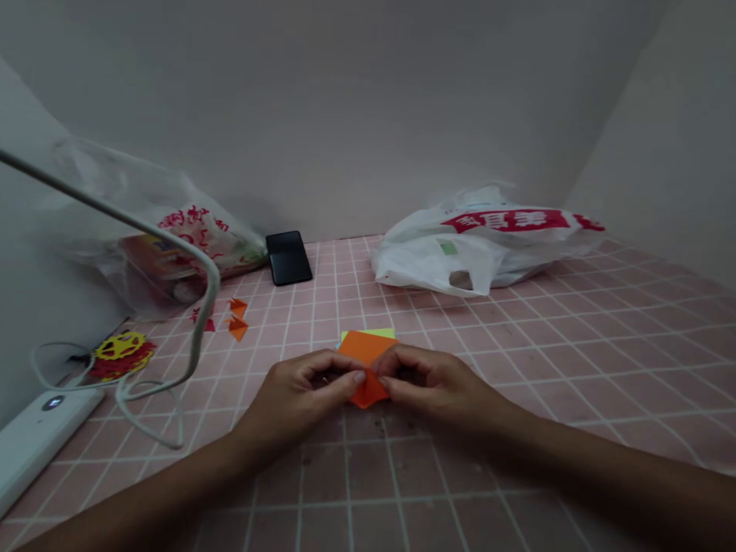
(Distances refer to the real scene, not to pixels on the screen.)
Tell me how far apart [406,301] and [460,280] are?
0.093 meters

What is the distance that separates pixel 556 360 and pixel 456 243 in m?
0.217

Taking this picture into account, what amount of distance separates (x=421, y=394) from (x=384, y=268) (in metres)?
0.193

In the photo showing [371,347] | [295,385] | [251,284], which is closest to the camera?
[295,385]

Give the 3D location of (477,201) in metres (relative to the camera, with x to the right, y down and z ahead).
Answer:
(0.225, -0.203, 0.525)

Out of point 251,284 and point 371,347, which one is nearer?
point 371,347

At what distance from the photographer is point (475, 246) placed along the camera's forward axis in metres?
0.342

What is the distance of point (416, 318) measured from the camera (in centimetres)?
35.8

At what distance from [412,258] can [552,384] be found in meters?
0.236

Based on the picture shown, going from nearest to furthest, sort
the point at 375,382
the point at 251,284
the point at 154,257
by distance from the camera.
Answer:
the point at 375,382
the point at 154,257
the point at 251,284

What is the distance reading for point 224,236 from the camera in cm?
40.2

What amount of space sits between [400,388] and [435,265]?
201 millimetres

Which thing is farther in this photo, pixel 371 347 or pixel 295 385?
pixel 371 347

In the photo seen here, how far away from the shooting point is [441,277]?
1.047 ft

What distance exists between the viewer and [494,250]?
385mm

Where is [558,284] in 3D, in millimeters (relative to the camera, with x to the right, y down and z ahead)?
(292, 18, 398)

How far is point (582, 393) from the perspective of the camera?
25.8 cm

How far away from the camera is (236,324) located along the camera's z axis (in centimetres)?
35.9

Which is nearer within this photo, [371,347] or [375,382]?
[375,382]

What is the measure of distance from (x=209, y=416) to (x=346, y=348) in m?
0.185

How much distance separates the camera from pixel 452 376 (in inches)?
7.64

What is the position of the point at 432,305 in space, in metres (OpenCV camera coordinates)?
(0.098, 0.060, 0.379)

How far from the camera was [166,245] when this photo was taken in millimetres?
363
